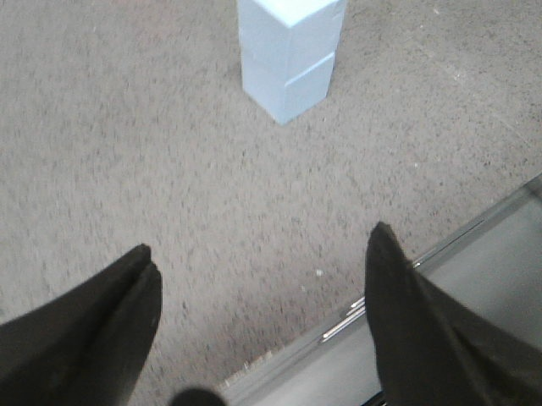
The actual distance between the point at [455, 139] and the point at [406, 350] is close to 34.4 centimeters.
The distance from the camera to the point at [406, 350] is 9.1 centimeters.
The depth offset of the point at [293, 315] relative to the point at [137, 250] is 20.7 centimeters.
Of the point at [127, 270] and the point at [125, 102], nearest the camera position is the point at [127, 270].
The point at [455, 139] sits 39.3 centimeters from the camera.
The distance between the lens and the point at [216, 73] is 42.3 centimeters.
